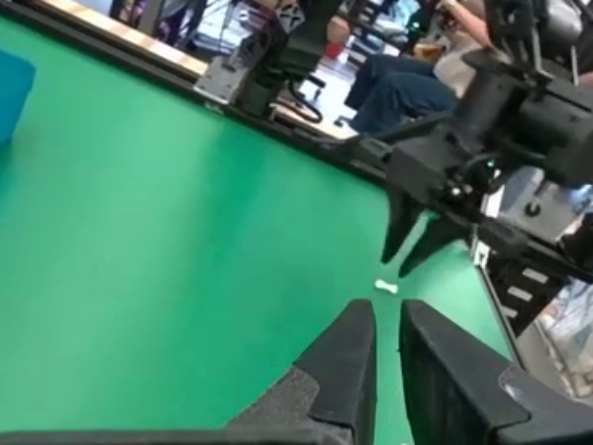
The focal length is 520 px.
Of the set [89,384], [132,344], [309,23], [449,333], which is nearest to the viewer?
[449,333]

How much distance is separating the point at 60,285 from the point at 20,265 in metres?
0.029

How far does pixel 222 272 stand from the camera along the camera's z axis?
0.454 m

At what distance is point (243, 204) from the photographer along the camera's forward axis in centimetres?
56.1

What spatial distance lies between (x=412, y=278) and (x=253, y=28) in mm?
391

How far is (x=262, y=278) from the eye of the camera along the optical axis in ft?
1.538

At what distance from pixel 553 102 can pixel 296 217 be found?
11.41 inches

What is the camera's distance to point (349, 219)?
2.103 feet

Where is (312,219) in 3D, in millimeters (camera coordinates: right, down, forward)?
(20, -3, 600)

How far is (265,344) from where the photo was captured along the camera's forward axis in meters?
0.403

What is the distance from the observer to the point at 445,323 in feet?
0.296

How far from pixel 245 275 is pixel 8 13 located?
0.482m

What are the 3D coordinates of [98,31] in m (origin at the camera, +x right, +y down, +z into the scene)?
(-0.261, -0.254, 0.720)

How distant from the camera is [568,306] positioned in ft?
8.137

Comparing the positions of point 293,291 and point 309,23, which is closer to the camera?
point 293,291

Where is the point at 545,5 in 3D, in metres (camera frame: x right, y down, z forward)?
(0.206, -0.179, 0.415)

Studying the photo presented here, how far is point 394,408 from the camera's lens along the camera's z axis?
0.402m

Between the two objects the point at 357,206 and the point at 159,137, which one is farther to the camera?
the point at 357,206

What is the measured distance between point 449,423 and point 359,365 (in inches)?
0.59

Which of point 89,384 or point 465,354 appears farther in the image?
point 89,384

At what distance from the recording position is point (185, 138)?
625mm

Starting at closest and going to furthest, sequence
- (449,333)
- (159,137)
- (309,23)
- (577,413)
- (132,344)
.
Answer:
(577,413) < (449,333) < (132,344) < (159,137) < (309,23)

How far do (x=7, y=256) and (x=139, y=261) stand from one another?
0.295 ft
